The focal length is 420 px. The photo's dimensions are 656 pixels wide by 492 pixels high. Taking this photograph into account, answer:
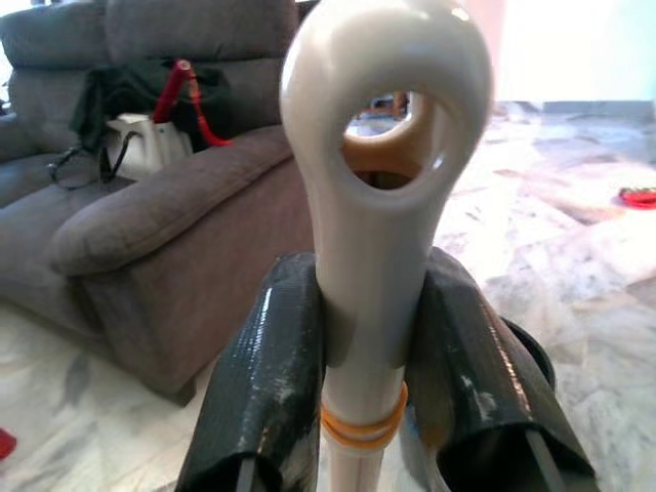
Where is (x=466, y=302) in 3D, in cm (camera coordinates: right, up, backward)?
(2.2, -1.0, -7.0)

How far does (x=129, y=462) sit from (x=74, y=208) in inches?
24.47

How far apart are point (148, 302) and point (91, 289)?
137mm

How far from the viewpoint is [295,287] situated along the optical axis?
7.4 centimetres

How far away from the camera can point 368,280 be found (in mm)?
71

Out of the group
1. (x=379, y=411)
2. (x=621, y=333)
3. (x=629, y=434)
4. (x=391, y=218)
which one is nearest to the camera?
(x=391, y=218)

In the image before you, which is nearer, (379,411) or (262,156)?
(379,411)

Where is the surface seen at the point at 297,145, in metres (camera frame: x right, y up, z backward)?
(-0.005, 0.015, -0.062)

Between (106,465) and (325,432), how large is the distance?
107.2 centimetres

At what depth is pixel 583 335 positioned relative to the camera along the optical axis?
110.1 cm

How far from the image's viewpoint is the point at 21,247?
39.04 inches

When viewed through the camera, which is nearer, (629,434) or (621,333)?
(629,434)

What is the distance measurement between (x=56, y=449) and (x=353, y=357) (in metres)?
1.21

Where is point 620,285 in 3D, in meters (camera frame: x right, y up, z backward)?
(0.865, -0.123, -1.252)

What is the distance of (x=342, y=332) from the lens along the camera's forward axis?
0.08 meters

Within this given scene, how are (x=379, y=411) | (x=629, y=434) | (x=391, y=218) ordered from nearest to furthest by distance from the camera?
(x=391, y=218) → (x=379, y=411) → (x=629, y=434)

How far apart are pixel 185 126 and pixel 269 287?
1.11 meters

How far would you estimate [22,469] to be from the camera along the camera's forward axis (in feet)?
3.16

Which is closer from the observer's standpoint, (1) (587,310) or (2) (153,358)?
(2) (153,358)

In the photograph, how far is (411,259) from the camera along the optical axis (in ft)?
0.23

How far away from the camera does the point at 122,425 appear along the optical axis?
1027 mm

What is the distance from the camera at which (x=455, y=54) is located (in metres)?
0.07

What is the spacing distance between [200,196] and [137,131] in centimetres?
35.8
